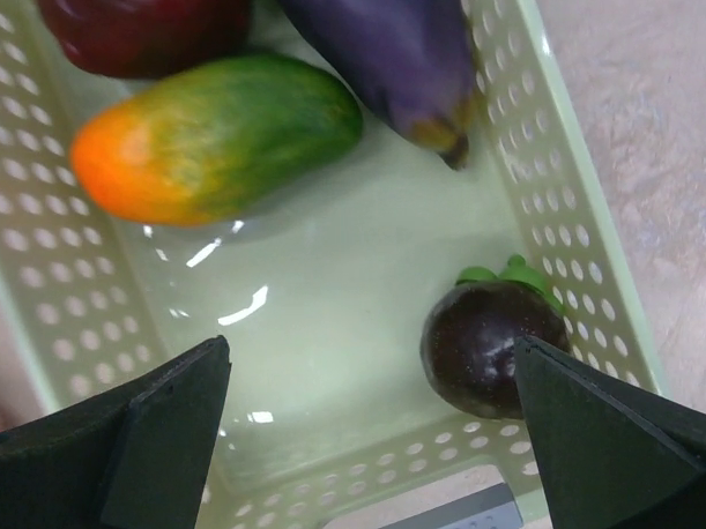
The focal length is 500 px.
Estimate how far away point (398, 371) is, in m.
0.255
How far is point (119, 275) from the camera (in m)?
0.240
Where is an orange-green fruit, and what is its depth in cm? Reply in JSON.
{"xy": [251, 119], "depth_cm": 19.4}
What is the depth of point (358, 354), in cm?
25.5
